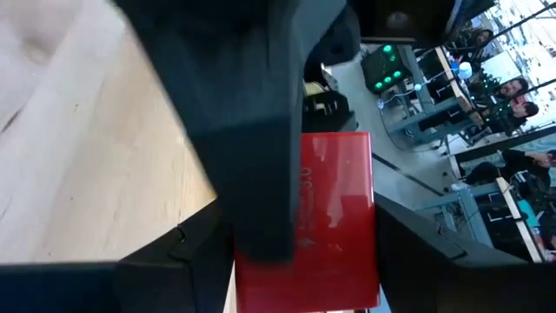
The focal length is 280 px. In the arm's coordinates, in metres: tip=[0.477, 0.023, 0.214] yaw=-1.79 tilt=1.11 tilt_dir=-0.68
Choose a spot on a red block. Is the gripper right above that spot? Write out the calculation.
Red block: pixel (327, 282)
Spot straight below the gripper: (304, 202)
Error right in the picture ≈ -0.002 m
Error up in the picture ≈ -0.030 m
Picture right, in the arm's axes = (cos(yaw), sin(yaw)) = (cos(-1.79), sin(-1.79)) = (-0.217, -0.976)
Picture up, in the arm's axes = (-sin(yaw), cos(yaw)) = (0.976, -0.217)
Move = error right · picture right + error up · picture up = -0.002 · (-0.217, -0.976) + (-0.030) · (0.976, -0.217) = (-0.029, 0.008) m
Target = tip + move = (0.477, 0.023) + (-0.029, 0.008) = (0.448, 0.031) m
Distance to move = √((-0.029)² + 0.008²) = 0.030 m
Lined up (within 0.02 m)? 0.030 ≥ 0.02, so no
